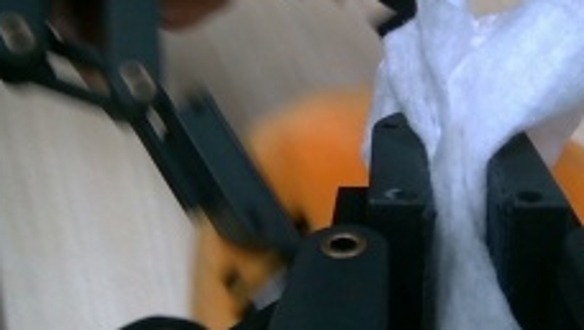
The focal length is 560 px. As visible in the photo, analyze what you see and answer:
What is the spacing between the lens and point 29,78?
0.12m

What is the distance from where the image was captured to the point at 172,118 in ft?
0.39

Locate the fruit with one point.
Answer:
[303, 141]

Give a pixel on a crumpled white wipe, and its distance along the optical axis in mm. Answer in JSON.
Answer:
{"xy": [523, 49], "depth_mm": 90}

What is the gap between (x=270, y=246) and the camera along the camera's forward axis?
0.365 ft

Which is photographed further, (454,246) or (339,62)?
(339,62)

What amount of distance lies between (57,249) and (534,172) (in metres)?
0.20

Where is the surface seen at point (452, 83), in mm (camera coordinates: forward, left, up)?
(93, -28, 14)

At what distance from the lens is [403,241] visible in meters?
0.07

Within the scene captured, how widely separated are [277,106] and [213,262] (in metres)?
0.14

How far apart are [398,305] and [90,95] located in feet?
0.25

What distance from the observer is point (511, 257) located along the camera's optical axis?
0.07 m

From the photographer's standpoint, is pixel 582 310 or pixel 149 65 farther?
pixel 149 65

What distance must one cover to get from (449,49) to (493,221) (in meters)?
0.04

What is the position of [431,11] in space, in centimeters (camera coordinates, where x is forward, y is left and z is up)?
(10.9, -2.9, 3.1)

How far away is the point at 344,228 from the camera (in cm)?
7.2

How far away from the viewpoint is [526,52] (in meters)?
0.09

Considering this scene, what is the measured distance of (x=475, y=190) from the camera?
84mm
